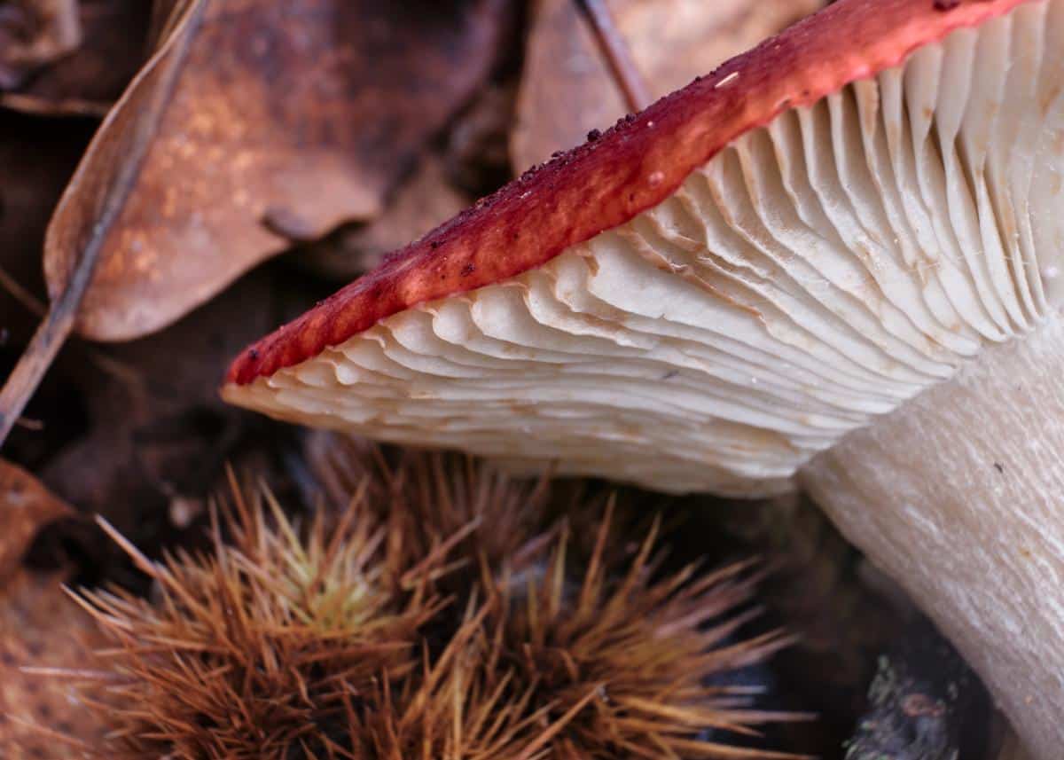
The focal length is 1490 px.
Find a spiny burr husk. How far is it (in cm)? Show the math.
Pixel: (425, 638)
Edges: (100, 622), (786, 638)
Apparent size = sqrt((786 - 100)^2 + (638 - 622)^2) = 686 px
Real size: about 5.8 cm
Distance = focal length * real size / apparent size = 1490 * 5.8 / 686 = 12.6 cm
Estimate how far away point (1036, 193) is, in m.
0.11
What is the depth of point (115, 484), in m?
0.15
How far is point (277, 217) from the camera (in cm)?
14.7
